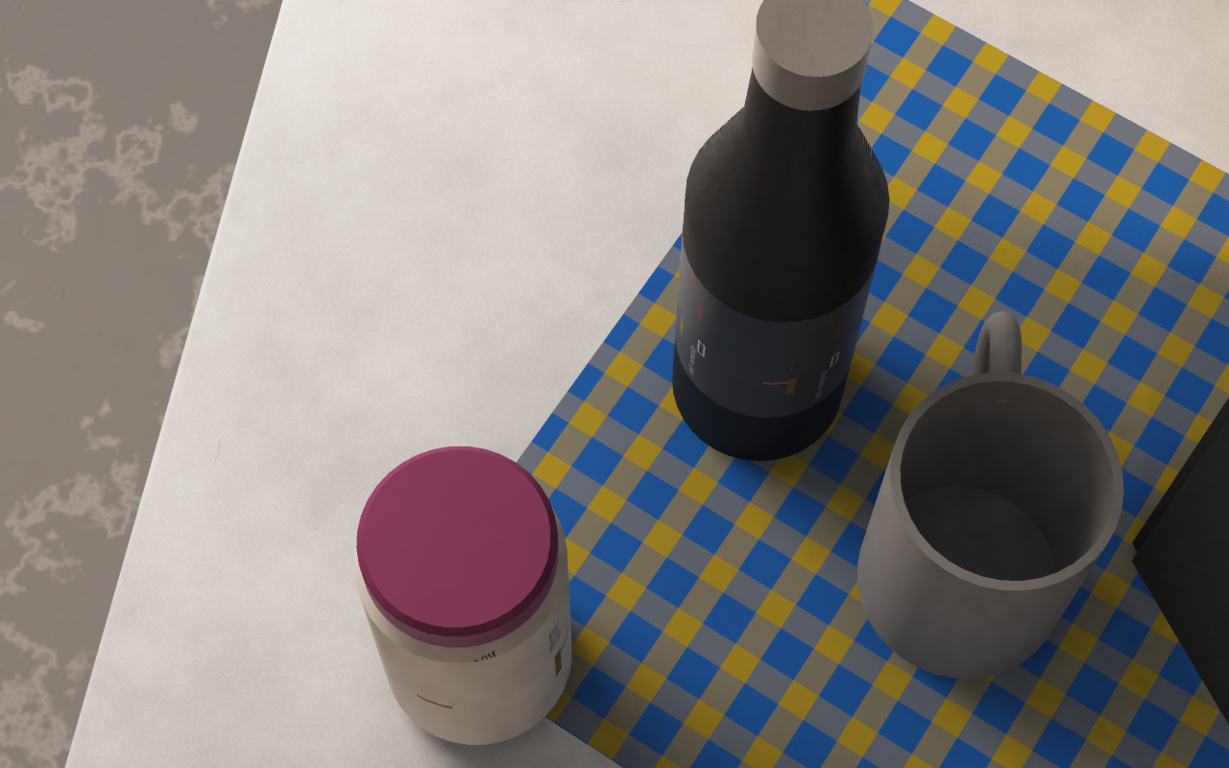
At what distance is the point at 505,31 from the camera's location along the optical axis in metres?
0.839

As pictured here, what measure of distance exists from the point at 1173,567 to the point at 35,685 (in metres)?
0.975

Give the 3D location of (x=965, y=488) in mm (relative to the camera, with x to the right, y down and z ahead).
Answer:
(120, 36, 764)

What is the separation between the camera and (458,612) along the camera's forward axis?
2.043 ft

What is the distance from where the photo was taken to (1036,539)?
756mm

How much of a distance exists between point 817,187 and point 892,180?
0.669ft

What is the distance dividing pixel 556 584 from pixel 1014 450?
17.1 centimetres

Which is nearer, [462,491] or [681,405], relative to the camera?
[462,491]

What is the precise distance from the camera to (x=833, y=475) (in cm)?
76.9

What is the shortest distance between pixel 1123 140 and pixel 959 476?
0.155 m

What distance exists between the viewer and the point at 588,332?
2.594 feet

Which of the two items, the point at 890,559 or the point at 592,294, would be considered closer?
the point at 890,559

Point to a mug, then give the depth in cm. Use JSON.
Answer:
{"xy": [990, 514], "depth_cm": 76.0}

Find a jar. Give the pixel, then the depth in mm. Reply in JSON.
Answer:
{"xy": [467, 593], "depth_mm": 625}

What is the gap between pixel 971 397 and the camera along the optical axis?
690 millimetres

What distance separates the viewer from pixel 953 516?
760mm

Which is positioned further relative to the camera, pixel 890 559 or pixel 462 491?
pixel 890 559

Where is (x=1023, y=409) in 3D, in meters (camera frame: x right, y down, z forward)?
(0.127, 0.008, 0.696)

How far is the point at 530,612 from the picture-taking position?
2.074 ft
